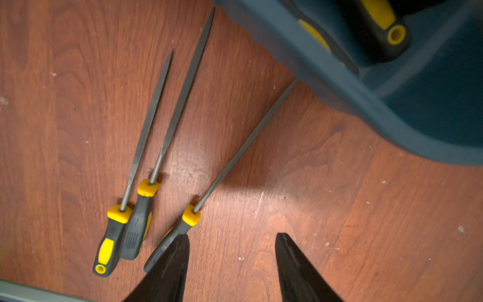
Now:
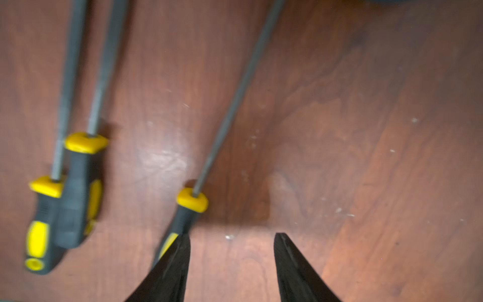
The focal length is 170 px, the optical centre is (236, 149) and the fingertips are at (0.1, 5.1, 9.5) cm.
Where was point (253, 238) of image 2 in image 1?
[259, 260]
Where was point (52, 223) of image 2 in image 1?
[117, 240]
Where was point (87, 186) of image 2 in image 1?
[146, 218]
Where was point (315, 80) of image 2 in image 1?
[308, 151]
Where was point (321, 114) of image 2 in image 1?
[313, 174]
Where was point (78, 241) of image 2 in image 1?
[135, 255]
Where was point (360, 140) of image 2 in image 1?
[343, 194]
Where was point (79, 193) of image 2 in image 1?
[140, 222]
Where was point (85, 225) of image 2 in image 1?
[140, 244]
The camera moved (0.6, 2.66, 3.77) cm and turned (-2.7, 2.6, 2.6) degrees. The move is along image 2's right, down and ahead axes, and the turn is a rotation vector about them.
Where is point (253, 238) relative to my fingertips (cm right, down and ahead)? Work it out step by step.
In image 1: (259, 260)
Lens distortion: small
Without the rotation = (259, 260) rotated by (2.7, -2.6, -2.6) degrees = (255, 247)
Disparity in y = 247 - 238 = 9 px, too small to triangulate
Estimated depth: about 11.3 cm
Right of the camera: about 1.2 cm
Down from the camera: about 5.5 cm
From the fingertips = (right, down, depth) - fingertips = (1.2, 5.5, 11.3) - (0.1, 5.1, 9.5) = (1.1, 0.4, 1.8) cm
Between the fingers? maybe
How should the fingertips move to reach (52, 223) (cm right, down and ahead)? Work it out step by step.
In image 1: (117, 240)
Lens distortion: small
Without the rotation = (117, 240) rotated by (2.7, -2.6, -2.6) degrees = (112, 238)
Disparity in x = 112 - 52 = 60 px
Pixels from centre = 112 - 236 = -124 px
Depth = (focal length * move right - pixels from centre * move ahead) / disparity = (170 * 0.6 - (-124) * 3.77) / 60 = (102 - (-467.48)) / 60 = 569.48 / 60 = 9.5 cm
Right of the camera: about -10.3 cm
Down from the camera: about 3.9 cm
From the fingertips = (right, down, depth) - fingertips = (-10.3, 3.9, 9.5) - (0.1, 5.1, 9.5) = (-10.4, -1.2, 0.0) cm
Between the fingers? no
